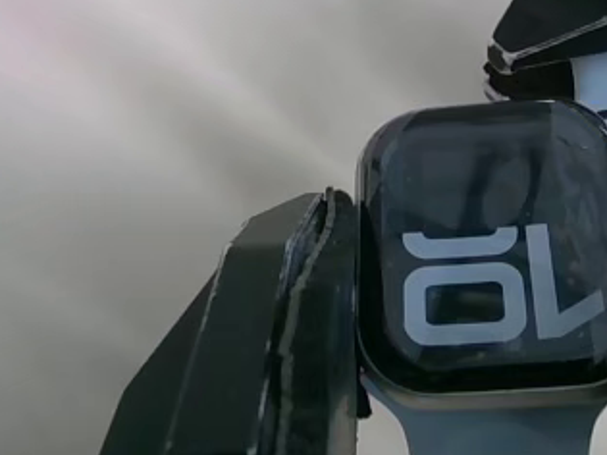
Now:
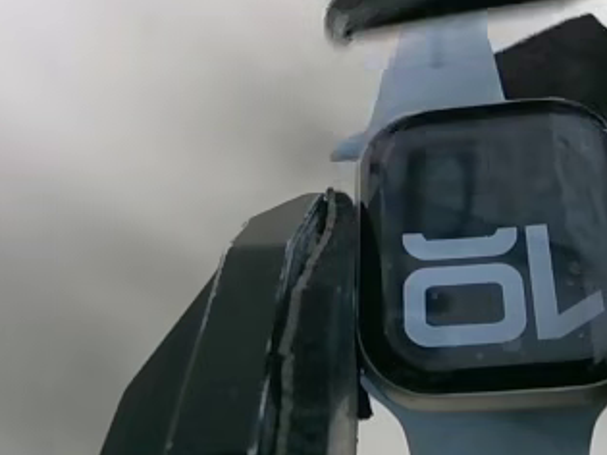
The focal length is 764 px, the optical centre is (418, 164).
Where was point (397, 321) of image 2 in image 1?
moved
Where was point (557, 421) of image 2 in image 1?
on the gripper
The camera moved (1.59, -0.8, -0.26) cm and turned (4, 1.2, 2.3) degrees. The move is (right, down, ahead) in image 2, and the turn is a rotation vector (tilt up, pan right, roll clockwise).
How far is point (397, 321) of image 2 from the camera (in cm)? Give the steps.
In image 1: it moved, so can't triangulate
Estimated depth ≈ 8.6 cm
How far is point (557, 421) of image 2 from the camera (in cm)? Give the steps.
In image 1: it moves with the camera, so can't triangulate
Estimated depth ≈ 8.8 cm
